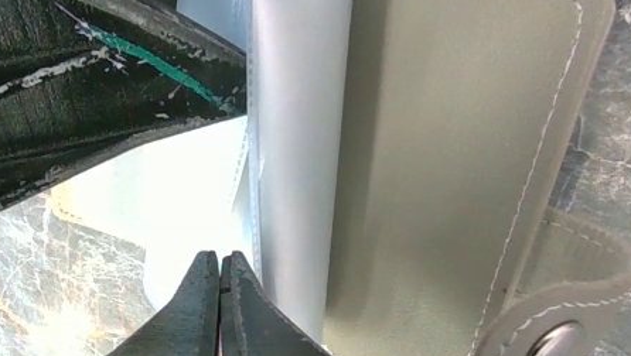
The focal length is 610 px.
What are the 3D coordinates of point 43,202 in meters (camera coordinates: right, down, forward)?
(-0.104, 0.009, 0.221)

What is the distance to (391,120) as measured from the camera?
0.542 ft

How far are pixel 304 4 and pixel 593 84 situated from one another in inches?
2.74

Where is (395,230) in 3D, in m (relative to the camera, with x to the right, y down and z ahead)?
(0.021, 0.015, 0.171)

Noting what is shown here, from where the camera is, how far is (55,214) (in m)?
0.221

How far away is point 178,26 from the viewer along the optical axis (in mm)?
117

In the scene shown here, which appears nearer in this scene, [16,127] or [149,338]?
[149,338]

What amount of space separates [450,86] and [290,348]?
9.3 centimetres

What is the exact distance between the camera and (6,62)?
0.108m

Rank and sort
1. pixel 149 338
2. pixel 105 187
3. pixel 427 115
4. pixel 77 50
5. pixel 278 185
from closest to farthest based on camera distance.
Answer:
pixel 149 338, pixel 77 50, pixel 278 185, pixel 427 115, pixel 105 187

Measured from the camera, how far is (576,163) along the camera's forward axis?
15.7 centimetres

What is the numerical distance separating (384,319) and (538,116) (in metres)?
0.068

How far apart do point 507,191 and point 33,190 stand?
0.112 m

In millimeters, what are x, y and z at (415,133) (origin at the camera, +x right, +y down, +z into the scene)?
(25, -11, 164)

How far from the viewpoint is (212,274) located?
0.402ft

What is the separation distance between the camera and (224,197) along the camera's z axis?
0.177 m

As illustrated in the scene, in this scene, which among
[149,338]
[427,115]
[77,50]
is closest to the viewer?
[149,338]

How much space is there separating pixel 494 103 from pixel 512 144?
0.011 metres

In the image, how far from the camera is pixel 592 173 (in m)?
0.157

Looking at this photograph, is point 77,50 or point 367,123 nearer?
point 77,50

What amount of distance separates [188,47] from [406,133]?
67 millimetres

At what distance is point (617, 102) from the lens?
15.1cm

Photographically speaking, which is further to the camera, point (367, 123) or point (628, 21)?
point (367, 123)
